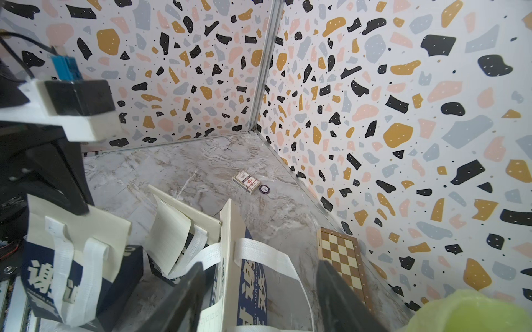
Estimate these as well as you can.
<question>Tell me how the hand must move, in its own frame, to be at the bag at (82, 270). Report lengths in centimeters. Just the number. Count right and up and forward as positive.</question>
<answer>(-23.5, -13.4, 9.4)</answer>
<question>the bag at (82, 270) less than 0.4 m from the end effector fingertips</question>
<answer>yep</answer>
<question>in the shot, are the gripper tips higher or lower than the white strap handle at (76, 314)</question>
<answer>higher</answer>
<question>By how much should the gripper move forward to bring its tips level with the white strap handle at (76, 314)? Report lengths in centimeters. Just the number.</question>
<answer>7.5</answer>
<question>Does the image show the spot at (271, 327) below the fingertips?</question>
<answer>yep</answer>
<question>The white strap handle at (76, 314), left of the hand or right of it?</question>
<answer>left</answer>
